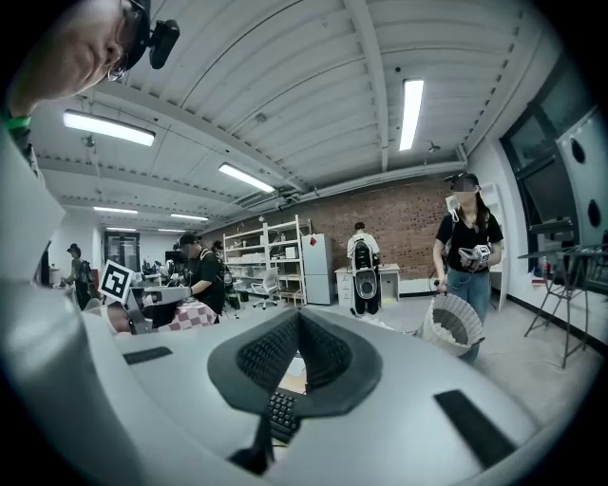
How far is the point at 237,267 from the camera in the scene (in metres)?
4.264

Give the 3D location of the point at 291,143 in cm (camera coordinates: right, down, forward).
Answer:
(-16.4, -153.9, 207.6)

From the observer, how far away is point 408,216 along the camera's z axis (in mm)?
2641

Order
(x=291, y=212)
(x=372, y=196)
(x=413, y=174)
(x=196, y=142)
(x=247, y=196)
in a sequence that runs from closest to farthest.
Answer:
(x=196, y=142) → (x=413, y=174) → (x=372, y=196) → (x=247, y=196) → (x=291, y=212)

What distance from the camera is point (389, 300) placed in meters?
2.510

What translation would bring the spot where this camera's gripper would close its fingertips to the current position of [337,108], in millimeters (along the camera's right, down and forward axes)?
(471, -1713, 1321)

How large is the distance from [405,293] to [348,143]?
3.208 metres

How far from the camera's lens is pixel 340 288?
277.3 cm

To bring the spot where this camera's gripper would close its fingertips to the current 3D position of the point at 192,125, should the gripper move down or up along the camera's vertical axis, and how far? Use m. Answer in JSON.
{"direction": "up", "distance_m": 1.391}

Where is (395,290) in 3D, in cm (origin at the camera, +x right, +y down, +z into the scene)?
(188.9, 105.1, 247.7)

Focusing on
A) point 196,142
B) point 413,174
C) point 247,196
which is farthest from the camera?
point 247,196

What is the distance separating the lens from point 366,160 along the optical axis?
261.6 cm

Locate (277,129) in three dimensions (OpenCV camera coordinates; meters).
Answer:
(-0.335, -1.562, 1.749)

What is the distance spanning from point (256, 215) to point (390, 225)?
395.2 centimetres

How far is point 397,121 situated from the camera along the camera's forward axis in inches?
59.70

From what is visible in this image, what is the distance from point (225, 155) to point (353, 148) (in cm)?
222.4

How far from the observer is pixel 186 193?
2.772 meters

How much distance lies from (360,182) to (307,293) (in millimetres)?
2691

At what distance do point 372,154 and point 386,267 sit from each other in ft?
7.319

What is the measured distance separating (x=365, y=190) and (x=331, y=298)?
2577 millimetres

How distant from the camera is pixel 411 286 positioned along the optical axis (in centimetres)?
254.4

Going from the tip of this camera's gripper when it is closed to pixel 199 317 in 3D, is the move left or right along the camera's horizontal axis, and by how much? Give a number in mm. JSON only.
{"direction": "left", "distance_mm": 890}

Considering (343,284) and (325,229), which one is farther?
(325,229)

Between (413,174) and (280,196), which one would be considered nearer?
(413,174)

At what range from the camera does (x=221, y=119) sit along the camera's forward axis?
4.525ft

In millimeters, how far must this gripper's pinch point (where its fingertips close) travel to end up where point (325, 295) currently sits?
3031

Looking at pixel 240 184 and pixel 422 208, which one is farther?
pixel 240 184
